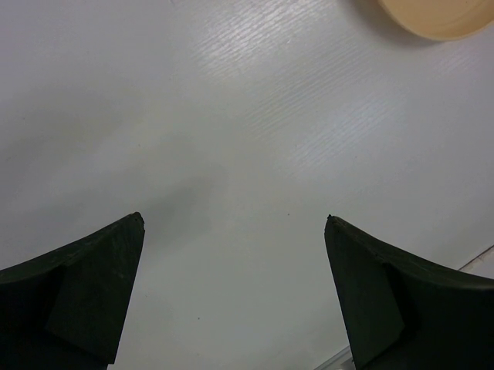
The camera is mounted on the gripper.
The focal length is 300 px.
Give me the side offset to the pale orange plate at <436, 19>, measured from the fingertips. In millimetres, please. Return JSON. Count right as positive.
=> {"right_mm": 186}
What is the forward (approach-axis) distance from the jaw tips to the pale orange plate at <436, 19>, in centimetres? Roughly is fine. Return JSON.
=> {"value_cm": 22}
